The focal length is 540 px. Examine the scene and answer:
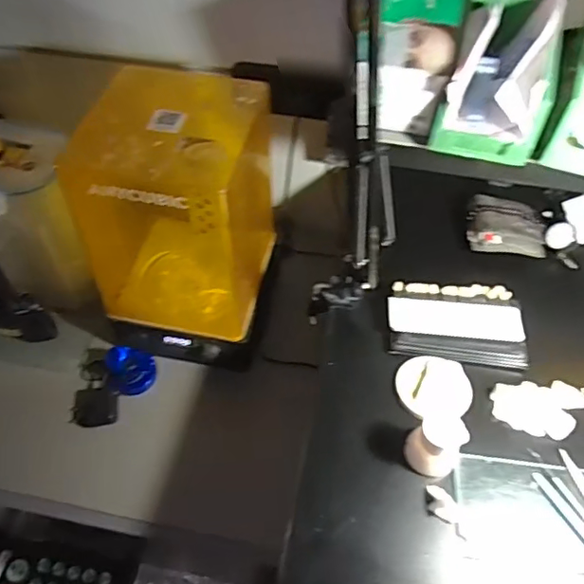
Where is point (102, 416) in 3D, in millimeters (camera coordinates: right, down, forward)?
(-273, 180, 772)

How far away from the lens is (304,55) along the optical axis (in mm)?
810

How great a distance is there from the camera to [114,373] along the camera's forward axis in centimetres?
81.0

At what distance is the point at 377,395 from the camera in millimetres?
614

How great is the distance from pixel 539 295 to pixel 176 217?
21.58 inches

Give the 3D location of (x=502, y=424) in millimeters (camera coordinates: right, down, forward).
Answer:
(231, 145, 604)

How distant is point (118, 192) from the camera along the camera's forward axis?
59.0 cm

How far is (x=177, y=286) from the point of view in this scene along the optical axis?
830 mm

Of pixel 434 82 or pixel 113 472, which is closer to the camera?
pixel 434 82

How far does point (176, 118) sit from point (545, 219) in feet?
1.76

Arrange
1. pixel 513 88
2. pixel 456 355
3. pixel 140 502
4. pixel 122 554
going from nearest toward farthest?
1. pixel 513 88
2. pixel 456 355
3. pixel 140 502
4. pixel 122 554

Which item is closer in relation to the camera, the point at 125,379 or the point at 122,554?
the point at 125,379

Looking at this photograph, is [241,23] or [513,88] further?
[241,23]

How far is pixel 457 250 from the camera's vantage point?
2.625 ft

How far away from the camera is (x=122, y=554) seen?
93.4cm

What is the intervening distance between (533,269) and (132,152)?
1.807 feet

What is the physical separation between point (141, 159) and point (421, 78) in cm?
31.0

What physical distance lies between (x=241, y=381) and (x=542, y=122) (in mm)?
573

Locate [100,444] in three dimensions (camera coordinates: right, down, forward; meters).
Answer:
(-0.280, 0.223, 0.784)

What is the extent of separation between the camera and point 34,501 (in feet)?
2.40

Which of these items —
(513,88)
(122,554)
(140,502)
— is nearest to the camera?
(513,88)

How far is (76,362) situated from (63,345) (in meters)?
0.03

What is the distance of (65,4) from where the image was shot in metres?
0.76
